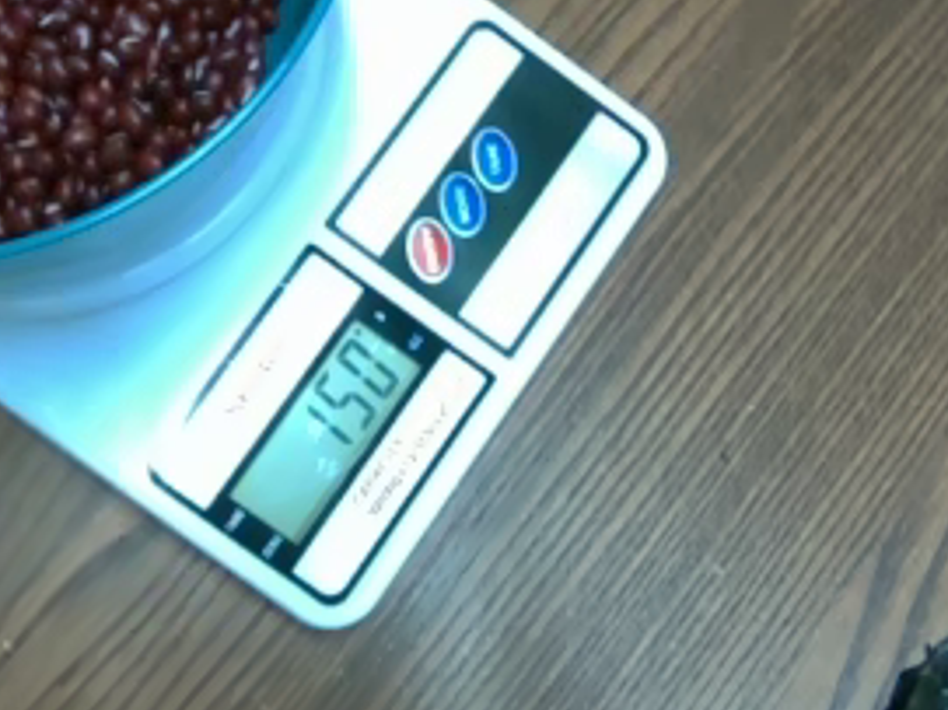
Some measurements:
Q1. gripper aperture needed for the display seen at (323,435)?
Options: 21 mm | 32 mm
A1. 21 mm

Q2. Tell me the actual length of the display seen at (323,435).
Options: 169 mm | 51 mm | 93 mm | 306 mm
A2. 51 mm

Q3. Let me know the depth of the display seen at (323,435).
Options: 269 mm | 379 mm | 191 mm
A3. 269 mm

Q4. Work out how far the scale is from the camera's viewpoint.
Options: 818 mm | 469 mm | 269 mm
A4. 269 mm

